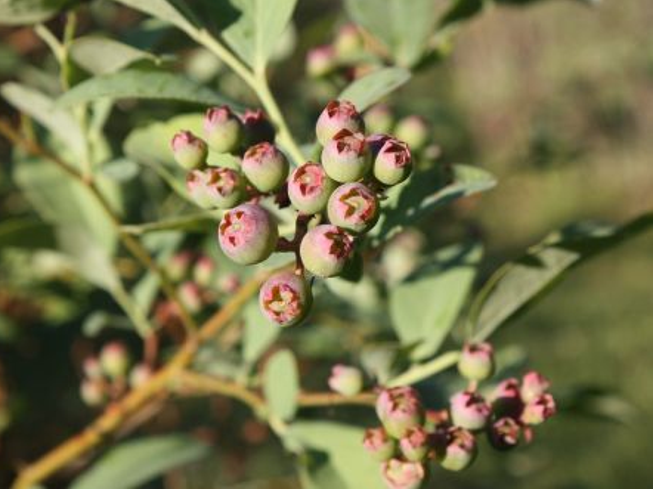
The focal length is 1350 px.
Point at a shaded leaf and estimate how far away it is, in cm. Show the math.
Location: (433, 299)
Edge pixels: (405, 344), (469, 244)
Size in pixels = √((469 - 405)² + (344 - 244)²) = 119 px
Physical size ≈ 2.5 cm
Depth = focal length · physical size / size in pixels = 1350 · 2.5 / 119 = 28.4 cm
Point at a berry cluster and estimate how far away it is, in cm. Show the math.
Location: (305, 189)
Edge pixels: (189, 192), (402, 180)
Size in pixels = √((402 - 189)² + (192 - 180)²) = 213 px
Physical size ≈ 3.4 cm
Depth = focal length · physical size / size in pixels = 1350 · 3.4 / 213 = 21.5 cm
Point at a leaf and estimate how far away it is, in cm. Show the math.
Location: (141, 89)
Edge pixels: (65, 92), (234, 102)
Size in pixels = √((234 - 65)² + (102 - 92)²) = 169 px
Physical size ≈ 2.9 cm
Depth = focal length · physical size / size in pixels = 1350 · 2.9 / 169 = 23.2 cm
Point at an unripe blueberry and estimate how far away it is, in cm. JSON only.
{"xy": [247, 234], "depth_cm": 21.0}
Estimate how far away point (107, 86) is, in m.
0.232
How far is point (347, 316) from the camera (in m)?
0.356
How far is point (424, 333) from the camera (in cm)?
27.4
